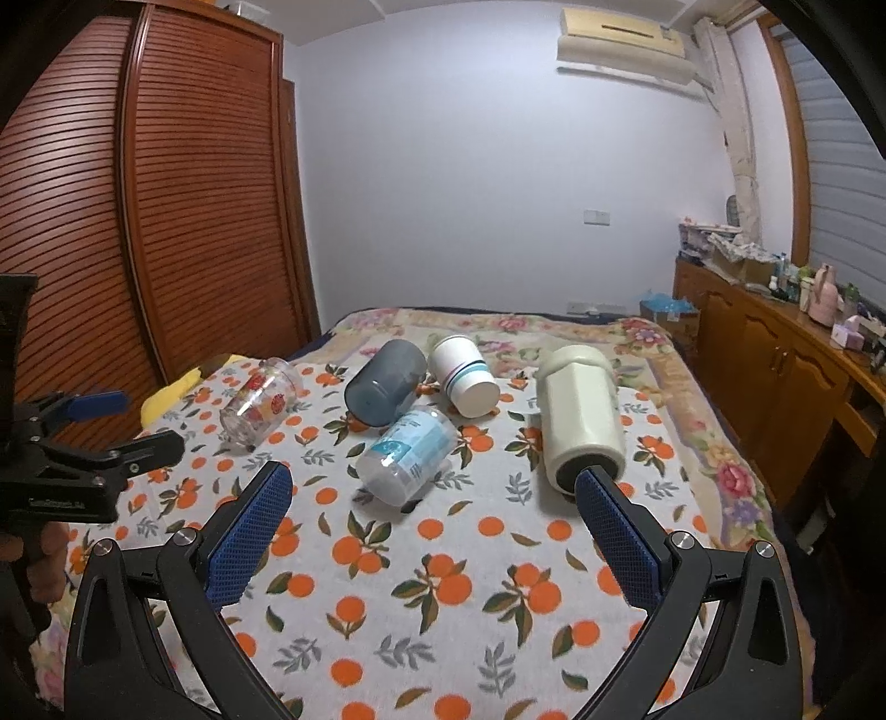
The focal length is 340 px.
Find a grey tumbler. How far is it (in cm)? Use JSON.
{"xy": [382, 384], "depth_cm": 36.1}
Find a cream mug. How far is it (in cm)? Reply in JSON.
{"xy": [582, 424], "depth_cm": 25.7}
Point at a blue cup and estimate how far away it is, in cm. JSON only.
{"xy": [407, 456], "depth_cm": 26.6}
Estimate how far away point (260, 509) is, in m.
0.087
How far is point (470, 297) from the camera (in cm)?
225.6
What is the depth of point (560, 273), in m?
2.047
